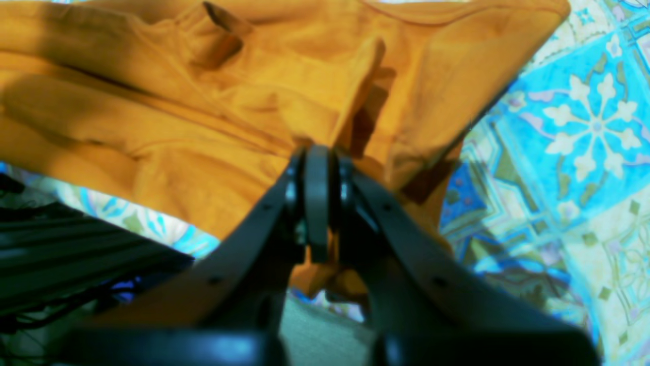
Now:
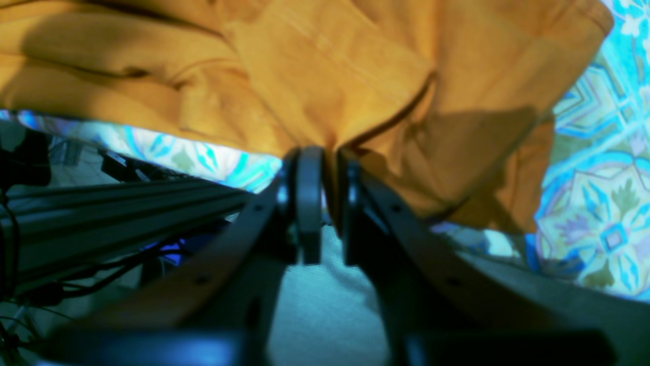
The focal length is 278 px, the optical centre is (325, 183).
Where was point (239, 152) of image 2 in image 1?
[187, 224]
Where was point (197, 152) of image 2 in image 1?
[148, 217]
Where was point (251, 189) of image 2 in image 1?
[196, 256]
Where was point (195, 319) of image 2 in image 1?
on the gripper
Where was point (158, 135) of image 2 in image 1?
[112, 197]
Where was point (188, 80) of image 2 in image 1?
[145, 155]
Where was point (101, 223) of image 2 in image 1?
[51, 264]
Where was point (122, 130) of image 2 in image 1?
[77, 189]
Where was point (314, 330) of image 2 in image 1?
out of view
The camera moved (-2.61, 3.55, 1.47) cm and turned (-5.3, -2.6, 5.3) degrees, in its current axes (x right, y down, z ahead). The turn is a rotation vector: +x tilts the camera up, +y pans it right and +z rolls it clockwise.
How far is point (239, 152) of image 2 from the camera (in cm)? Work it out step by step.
Same point in image 1: (187, 224)
Lens distortion: small
With the camera's turn undone = (187, 224) rotated by (5.3, 2.6, -5.3) degrees = (207, 209)
Shift in y = 209 - 152 = 57 px
Pixels from centre = 209 - 183 = 26 px
Depth = (focal length * move down - pixels from centre * move ahead) / shift = (278 * 3.55 - 26 * 1.47) / 57 = (986.9 - 38.22) / 57 = 948.68 / 57 = 16.6 cm
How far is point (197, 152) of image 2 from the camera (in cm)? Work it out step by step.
Same point in image 1: (148, 217)
Lens distortion: small
With the camera's turn undone = (148, 217) rotated by (5.3, 2.6, -5.3) degrees = (169, 206)
Shift in y = 206 - 152 = 54 px
Pixels from centre = 206 - 183 = 23 px
Depth = (focal length * move down - pixels from centre * move ahead) / shift = (278 * 3.55 - 23 * 1.47) / 54 = (986.9 - 33.81) / 54 = 953.09 / 54 = 17.6 cm
